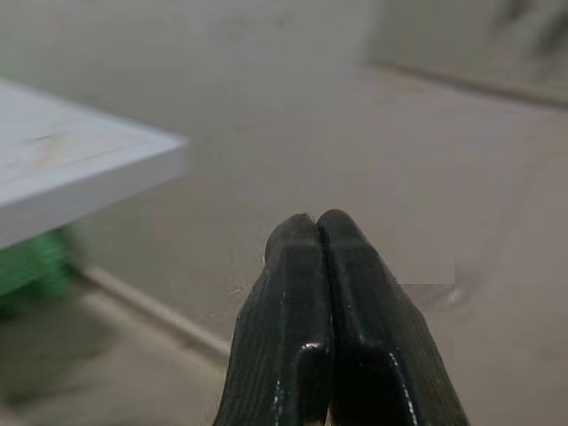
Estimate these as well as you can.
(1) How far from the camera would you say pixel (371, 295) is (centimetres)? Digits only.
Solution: 6.4
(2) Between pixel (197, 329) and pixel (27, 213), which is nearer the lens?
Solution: pixel (27, 213)
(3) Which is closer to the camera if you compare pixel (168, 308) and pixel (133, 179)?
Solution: pixel (133, 179)
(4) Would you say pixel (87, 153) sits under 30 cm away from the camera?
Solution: no
